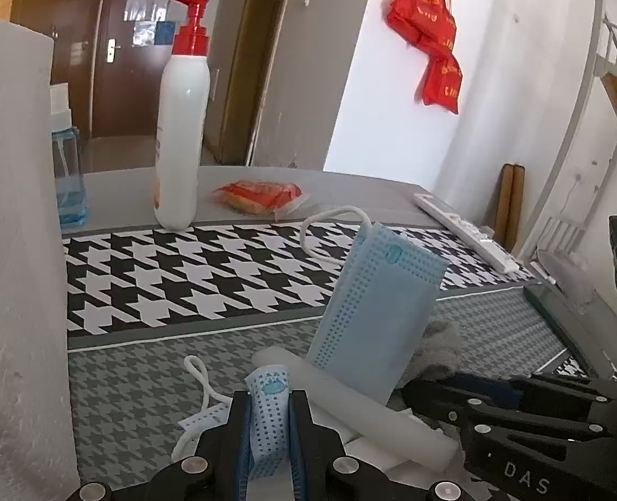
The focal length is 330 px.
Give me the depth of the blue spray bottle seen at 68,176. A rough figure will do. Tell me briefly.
Roughly 22 cm from the viewpoint.
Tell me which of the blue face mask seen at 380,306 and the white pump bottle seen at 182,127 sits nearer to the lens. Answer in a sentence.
The nearer one is the blue face mask.
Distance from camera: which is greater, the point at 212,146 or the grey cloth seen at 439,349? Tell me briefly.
The point at 212,146, by depth.
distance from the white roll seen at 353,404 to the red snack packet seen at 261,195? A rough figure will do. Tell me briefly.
Looks like 23 cm.
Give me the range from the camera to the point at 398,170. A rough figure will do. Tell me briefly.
157 cm or so.
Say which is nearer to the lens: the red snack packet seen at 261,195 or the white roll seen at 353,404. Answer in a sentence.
The white roll is nearer.
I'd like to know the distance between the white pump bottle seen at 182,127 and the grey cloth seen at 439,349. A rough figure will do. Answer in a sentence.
The distance is about 22 cm.
